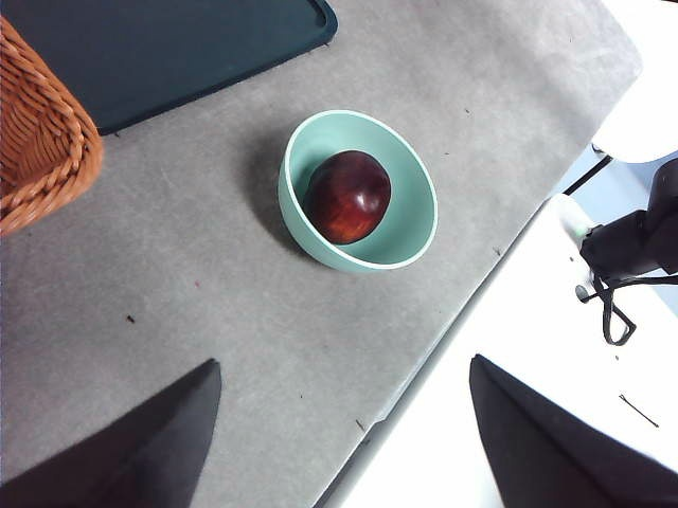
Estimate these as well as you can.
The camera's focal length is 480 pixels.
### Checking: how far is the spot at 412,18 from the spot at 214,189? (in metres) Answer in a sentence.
The spot at 412,18 and the spot at 214,189 sit about 0.326 meters from each other.

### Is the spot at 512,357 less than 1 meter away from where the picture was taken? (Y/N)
Y

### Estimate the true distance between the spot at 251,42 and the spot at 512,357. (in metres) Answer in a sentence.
The distance separating the spot at 251,42 and the spot at 512,357 is roughly 0.340 meters.

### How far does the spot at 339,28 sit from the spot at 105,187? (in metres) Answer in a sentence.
The straight-line distance between the spot at 105,187 and the spot at 339,28 is 0.276 meters.

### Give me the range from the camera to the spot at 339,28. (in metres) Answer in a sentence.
From where the picture was taken, the spot at 339,28 is about 0.458 meters away.

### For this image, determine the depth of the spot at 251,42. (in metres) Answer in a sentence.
The distance from the camera to the spot at 251,42 is 0.392 meters.

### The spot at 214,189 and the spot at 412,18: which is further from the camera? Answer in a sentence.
Of the spot at 214,189 and the spot at 412,18, the one with the larger depth is the spot at 412,18.

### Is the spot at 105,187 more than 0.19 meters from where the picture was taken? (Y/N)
Y

